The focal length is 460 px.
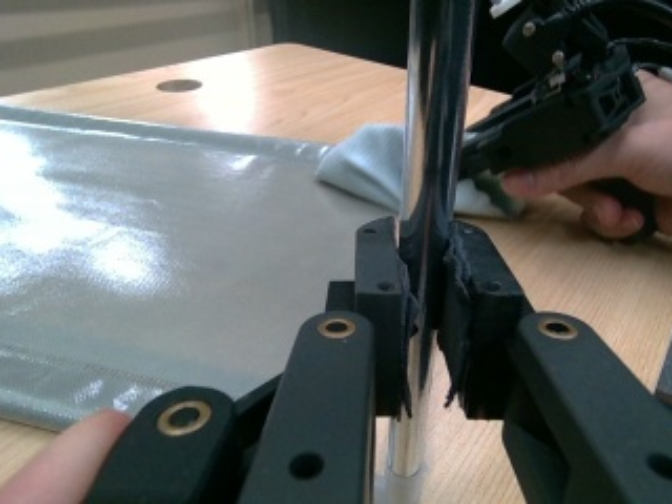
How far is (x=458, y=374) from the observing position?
0.08 m

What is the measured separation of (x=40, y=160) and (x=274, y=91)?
24.2 cm

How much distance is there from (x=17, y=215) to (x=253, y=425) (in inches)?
11.84

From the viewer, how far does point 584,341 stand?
0.07 m

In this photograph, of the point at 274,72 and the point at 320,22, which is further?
the point at 320,22

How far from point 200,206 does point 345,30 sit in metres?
1.37

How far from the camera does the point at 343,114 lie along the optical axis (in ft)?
1.50

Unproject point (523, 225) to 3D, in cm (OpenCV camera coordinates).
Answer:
(12.3, -1.7, 28.9)

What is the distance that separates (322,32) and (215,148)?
1332mm

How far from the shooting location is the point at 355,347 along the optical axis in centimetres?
6.9

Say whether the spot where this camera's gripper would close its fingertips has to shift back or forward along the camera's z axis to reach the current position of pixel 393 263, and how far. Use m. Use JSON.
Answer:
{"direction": "back", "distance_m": 0.022}

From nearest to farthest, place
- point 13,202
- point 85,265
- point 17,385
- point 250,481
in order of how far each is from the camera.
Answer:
point 250,481 → point 17,385 → point 85,265 → point 13,202

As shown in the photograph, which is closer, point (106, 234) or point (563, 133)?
point (563, 133)

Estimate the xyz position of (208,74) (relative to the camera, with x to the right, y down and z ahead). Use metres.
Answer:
(-0.153, -0.216, 0.566)

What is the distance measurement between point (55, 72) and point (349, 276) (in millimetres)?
1636

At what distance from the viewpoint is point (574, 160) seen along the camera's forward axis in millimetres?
240

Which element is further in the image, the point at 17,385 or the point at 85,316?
the point at 85,316

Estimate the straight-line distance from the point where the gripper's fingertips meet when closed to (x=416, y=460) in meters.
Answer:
0.06

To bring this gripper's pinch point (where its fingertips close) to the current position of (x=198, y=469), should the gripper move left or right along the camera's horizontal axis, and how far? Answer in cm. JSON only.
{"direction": "left", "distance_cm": 3.4}

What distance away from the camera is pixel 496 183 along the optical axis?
0.28 m

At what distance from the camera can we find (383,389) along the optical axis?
0.272 ft

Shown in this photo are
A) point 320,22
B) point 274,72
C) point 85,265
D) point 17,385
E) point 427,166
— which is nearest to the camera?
point 427,166

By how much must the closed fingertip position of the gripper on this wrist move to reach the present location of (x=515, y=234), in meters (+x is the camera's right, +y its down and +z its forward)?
(0.096, -0.013, 0.171)

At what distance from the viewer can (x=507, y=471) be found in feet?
0.52

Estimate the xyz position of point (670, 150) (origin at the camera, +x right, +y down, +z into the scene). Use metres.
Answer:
(0.171, -0.052, 0.219)

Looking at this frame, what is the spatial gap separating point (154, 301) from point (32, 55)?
1578 millimetres

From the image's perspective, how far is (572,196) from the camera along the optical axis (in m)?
0.27
